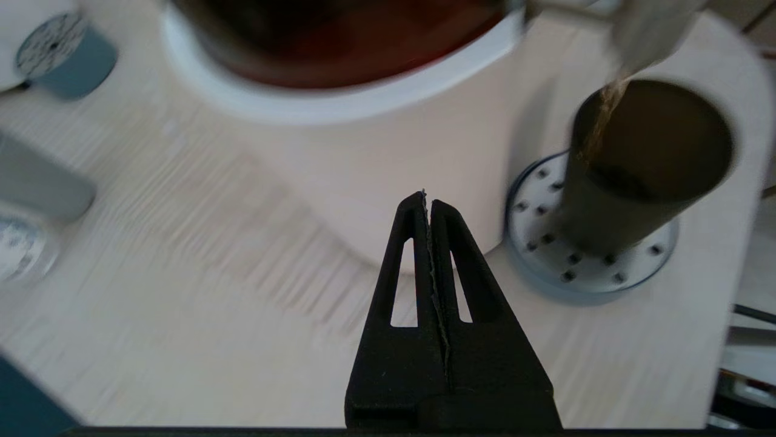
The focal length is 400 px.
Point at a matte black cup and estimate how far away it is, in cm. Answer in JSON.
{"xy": [661, 161], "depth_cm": 25.1}
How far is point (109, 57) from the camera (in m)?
0.633
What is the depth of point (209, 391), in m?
0.388
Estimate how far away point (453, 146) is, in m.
0.211
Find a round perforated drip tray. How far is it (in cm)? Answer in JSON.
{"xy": [570, 271], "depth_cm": 30.6}
